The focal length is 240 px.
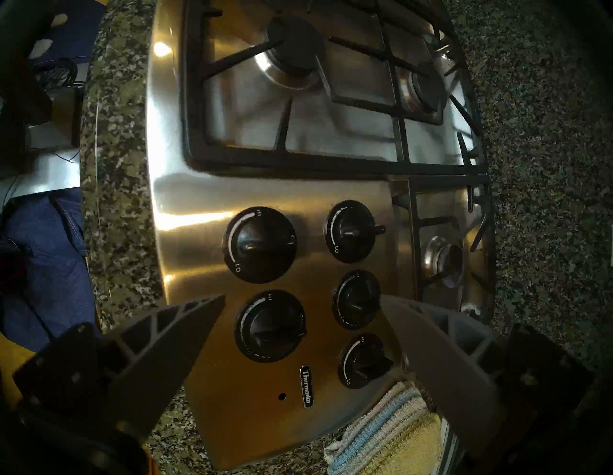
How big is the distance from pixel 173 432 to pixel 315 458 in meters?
0.180

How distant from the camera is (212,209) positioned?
191 millimetres

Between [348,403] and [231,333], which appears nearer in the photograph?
[231,333]

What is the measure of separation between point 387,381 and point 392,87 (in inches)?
14.72

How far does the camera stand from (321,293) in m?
0.237

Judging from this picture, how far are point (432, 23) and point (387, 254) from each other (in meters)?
0.422

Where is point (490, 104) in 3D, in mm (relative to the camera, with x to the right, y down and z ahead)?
(377, -263, 391)

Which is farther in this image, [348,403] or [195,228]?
[348,403]

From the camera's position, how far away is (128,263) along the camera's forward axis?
0.554 ft

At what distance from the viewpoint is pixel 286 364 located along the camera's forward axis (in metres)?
0.219

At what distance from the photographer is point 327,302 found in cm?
24.0

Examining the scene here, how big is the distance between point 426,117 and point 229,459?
47.0 cm

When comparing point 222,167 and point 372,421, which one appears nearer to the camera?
point 222,167

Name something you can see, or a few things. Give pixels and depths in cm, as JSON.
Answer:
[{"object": "striped cloth", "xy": [388, 427], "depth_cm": 23.1}]

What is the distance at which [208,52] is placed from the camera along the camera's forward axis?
19.1 centimetres

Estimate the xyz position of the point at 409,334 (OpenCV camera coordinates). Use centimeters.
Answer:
(4.2, 3.9, 8.7)

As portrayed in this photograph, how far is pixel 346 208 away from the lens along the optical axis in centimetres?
24.5

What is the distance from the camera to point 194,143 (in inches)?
6.40
